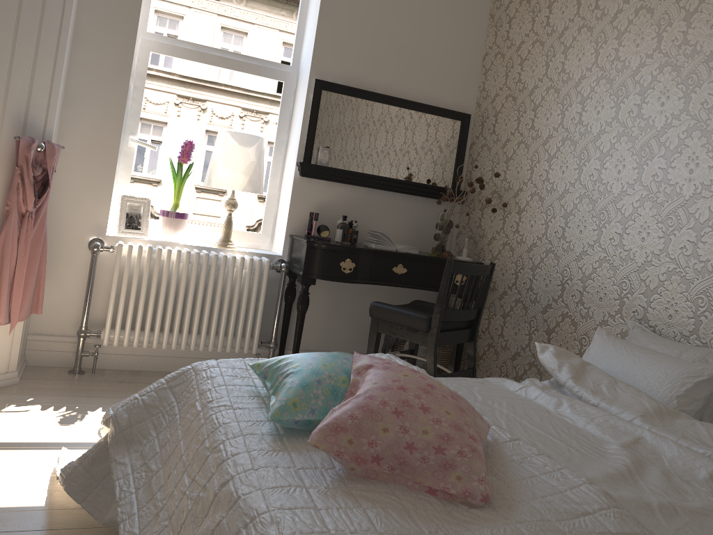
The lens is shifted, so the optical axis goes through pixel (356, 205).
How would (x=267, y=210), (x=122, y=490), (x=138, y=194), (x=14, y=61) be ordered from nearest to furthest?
(x=122, y=490), (x=14, y=61), (x=138, y=194), (x=267, y=210)

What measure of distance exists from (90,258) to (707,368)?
278cm

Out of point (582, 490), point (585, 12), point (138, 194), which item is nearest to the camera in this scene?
point (582, 490)

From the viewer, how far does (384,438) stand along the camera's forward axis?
118cm

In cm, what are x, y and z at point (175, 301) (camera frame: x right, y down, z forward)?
(-98, 52, 334)

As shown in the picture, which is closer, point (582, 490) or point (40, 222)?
point (582, 490)

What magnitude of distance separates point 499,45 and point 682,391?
8.03ft

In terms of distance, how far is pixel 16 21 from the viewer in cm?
260

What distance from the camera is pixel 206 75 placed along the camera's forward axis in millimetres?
3588

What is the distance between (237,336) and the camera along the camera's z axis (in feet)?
10.9

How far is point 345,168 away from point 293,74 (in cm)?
68

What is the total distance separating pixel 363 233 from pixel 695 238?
6.09ft

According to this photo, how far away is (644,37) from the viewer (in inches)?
107

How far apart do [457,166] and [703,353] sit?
2.04 m

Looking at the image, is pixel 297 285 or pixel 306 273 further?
pixel 297 285

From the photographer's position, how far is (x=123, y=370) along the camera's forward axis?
323cm

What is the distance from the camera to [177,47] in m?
3.51

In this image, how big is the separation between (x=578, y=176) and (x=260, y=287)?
178 cm

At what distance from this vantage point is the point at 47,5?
2715 mm

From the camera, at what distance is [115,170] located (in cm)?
320

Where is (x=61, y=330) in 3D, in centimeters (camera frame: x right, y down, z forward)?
(-151, 64, 314)

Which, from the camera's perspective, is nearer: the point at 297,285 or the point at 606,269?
the point at 606,269

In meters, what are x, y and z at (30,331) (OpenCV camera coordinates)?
(-1.64, 0.63, 3.09)
